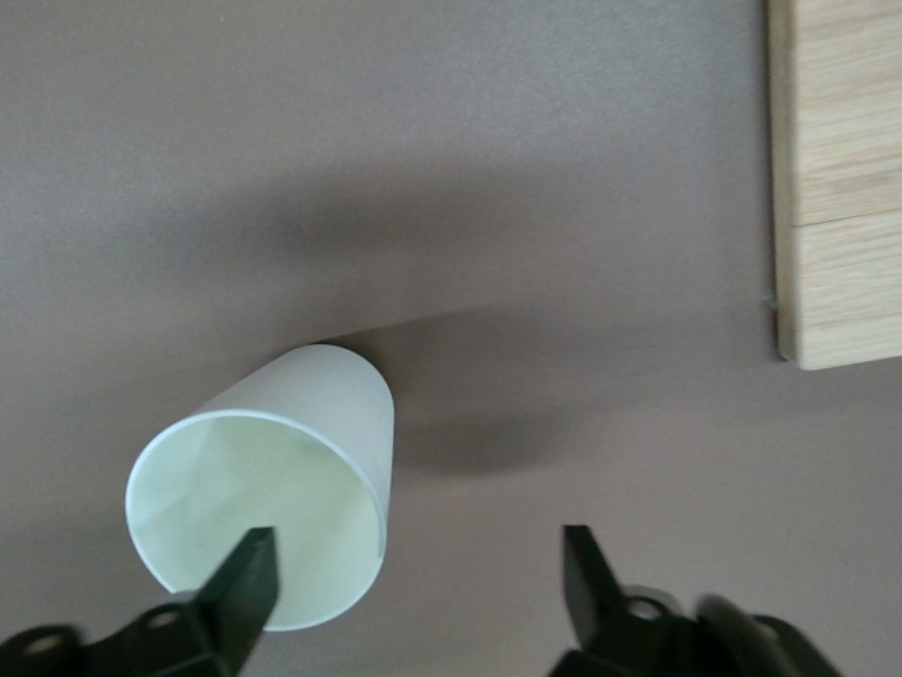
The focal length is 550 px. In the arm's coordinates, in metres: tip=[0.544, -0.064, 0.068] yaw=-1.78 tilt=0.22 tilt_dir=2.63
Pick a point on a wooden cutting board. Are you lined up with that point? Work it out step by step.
Wooden cutting board: at (835, 48)
Where the gripper would land: (438, 427)
Error right in the image ≈ 0.126 m
Error up in the image ≈ 0.140 m
Image right, in the arm's axes = (cos(yaw), sin(yaw)) = (cos(-1.78), sin(-1.78)) = (-0.208, -0.978)
Image up, in the arm's axes = (-sin(yaw), cos(yaw)) = (0.978, -0.208)
Move = error right * image right + error up * image up = 0.126 * (-0.208, -0.978) + 0.140 * (0.978, -0.208) = (0.111, -0.152) m
Target = tip + move = (0.544, -0.064) + (0.111, -0.152) = (0.655, -0.216) m
Distance to move = sqrt(0.111^2 + (-0.152)^2) = 0.188 m
Lined up (within 0.02 m)? 0.188 >= 0.02, so no
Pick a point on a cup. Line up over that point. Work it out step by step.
Cup: at (286, 452)
Where the gripper would land: (438, 427)
Error right in the image ≈ -0.064 m
Error up in the image ≈ -0.008 m
Image right, in the arm's axes = (cos(yaw), sin(yaw)) = (cos(-1.78), sin(-1.78)) = (-0.208, -0.978)
Image up, in the arm's axes = (-sin(yaw), cos(yaw)) = (0.978, -0.208)
Move = error right * image right + error up * image up = -0.064 * (-0.208, -0.978) + (-0.008) * (0.978, -0.208) = (0.005, 0.064) m
Target = tip + move = (0.544, -0.064) + (0.005, 0.064) = (0.549, 0.000) m
Distance to move = sqrt(0.005^2 + 0.064^2) = 0.064 m
Already lined up (within 0.02 m)? 0.064 >= 0.02, so no
